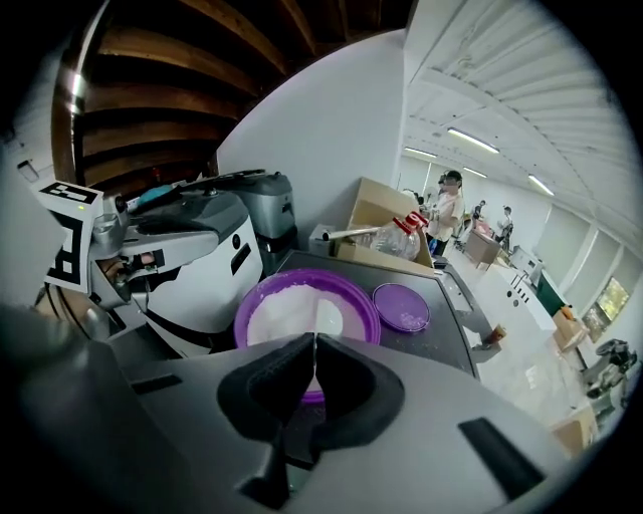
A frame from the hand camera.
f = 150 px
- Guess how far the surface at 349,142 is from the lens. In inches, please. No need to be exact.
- ~40 inches.
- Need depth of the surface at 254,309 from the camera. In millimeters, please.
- ~192 millimeters.
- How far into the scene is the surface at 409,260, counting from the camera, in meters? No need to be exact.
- ~0.72 meters.
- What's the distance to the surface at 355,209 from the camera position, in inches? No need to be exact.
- ~38 inches.
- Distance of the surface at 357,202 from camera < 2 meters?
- Yes.
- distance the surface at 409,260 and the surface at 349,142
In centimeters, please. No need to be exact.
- ~102 centimeters.
